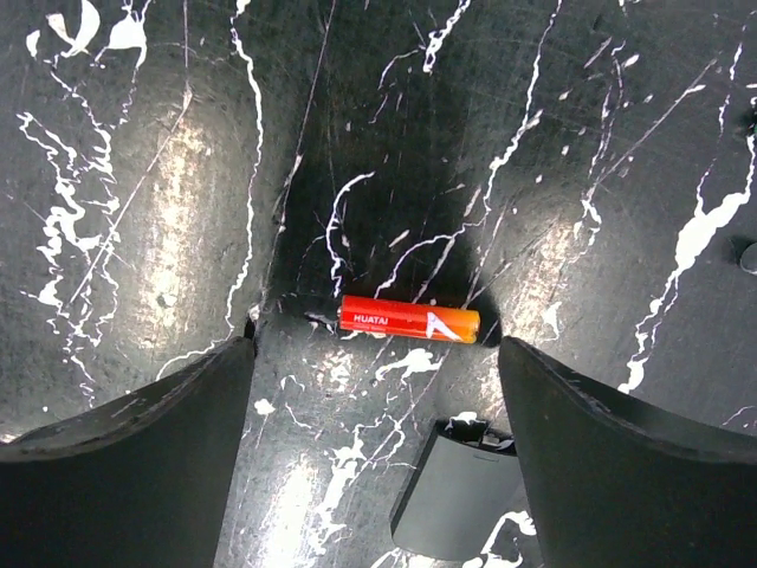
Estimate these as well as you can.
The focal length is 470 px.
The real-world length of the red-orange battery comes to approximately 4.4 cm.
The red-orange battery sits 14.2 cm from the camera.
